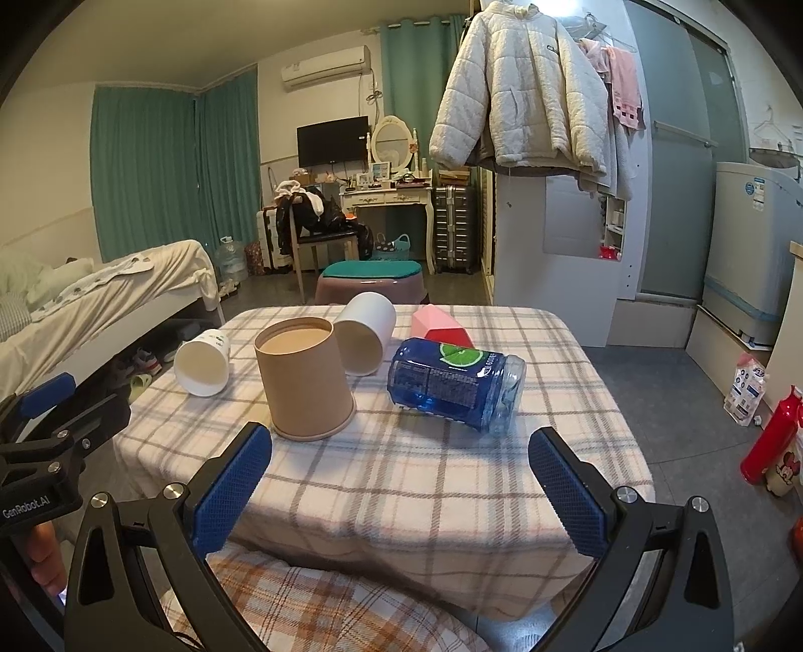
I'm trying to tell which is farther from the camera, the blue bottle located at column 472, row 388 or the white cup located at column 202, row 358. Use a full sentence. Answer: Given the blue bottle located at column 472, row 388 and the white cup located at column 202, row 358, the farther one from the lens is the white cup.
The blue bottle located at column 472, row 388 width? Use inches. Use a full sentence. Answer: To grasp the blue bottle located at column 472, row 388, the gripper must open about 2.4 inches.
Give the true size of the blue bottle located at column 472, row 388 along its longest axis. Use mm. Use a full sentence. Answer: The overall length of the blue bottle located at column 472, row 388 works out to 111 millimeters.
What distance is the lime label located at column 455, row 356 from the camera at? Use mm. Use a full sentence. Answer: The lime label located at column 455, row 356 appears at a camera distance of 253 millimeters.
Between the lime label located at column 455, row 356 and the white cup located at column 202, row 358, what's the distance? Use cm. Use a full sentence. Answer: Going straight from the lime label located at column 455, row 356 to the white cup located at column 202, row 358 covers 28.1 centimeters.
